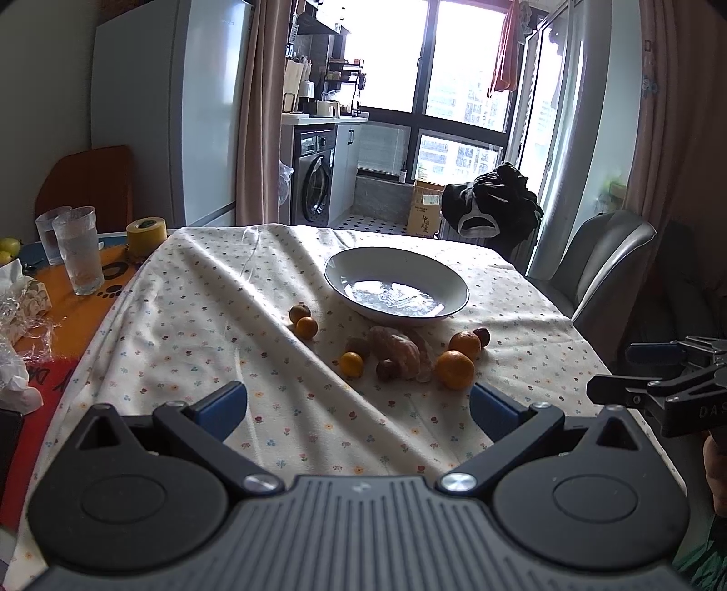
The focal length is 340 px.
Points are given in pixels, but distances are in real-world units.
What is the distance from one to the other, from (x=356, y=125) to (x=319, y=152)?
79.2cm

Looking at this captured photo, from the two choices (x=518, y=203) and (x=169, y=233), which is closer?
(x=169, y=233)

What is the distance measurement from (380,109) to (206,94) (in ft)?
6.91

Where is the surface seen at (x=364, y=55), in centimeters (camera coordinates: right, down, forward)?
(4.4, -218.5, 239.1)

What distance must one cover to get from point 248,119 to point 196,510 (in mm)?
1387

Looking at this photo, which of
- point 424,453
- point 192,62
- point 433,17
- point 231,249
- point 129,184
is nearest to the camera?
point 424,453

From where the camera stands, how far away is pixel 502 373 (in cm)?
37.8

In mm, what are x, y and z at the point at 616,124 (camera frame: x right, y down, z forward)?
(1072, -745, 950)

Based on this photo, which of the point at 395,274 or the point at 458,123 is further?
the point at 458,123

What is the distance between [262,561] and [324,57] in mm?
3190

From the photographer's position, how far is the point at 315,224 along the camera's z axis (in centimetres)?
215.4

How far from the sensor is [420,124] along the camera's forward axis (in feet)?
8.47

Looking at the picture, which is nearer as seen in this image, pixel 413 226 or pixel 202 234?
pixel 202 234

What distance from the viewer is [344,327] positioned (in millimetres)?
416

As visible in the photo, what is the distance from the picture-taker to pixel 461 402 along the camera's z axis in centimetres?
33.3

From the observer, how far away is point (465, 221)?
53.07 inches

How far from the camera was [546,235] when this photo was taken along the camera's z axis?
4.343 ft

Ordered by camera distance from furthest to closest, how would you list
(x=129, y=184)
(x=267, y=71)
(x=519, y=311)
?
(x=267, y=71)
(x=129, y=184)
(x=519, y=311)

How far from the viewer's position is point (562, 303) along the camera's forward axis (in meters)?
1.18

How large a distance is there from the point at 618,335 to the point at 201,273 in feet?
4.91

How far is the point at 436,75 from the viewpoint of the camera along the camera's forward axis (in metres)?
2.32

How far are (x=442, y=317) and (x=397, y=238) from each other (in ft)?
1.12

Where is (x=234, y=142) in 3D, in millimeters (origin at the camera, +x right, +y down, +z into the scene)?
(-484, -621, 1136)
